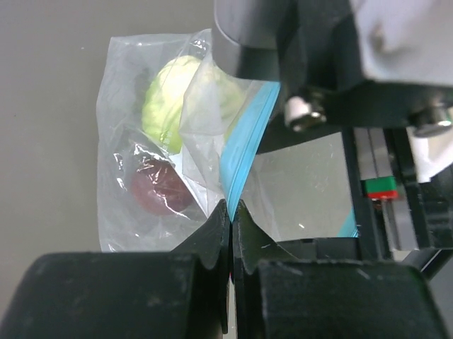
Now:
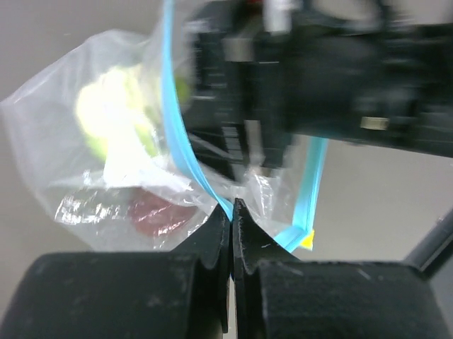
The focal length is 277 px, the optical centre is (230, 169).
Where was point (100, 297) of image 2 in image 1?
on the gripper
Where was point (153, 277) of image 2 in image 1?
on the gripper
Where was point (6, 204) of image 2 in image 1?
[22, 205]
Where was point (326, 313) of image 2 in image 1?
on the gripper
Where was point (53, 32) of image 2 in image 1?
[69, 46]
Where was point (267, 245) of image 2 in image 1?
on the gripper
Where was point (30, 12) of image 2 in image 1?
[49, 28]
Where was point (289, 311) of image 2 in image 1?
on the gripper
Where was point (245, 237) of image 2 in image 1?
on the gripper
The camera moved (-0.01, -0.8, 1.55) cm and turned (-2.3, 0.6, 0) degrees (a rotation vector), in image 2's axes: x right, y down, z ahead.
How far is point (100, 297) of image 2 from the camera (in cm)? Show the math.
In image 1: it moves with the camera, so can't triangulate
Depth by eye: about 3.1 cm
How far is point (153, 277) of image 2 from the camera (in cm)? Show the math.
In image 1: it moves with the camera, so can't triangulate
Depth by eye: about 3.3 cm
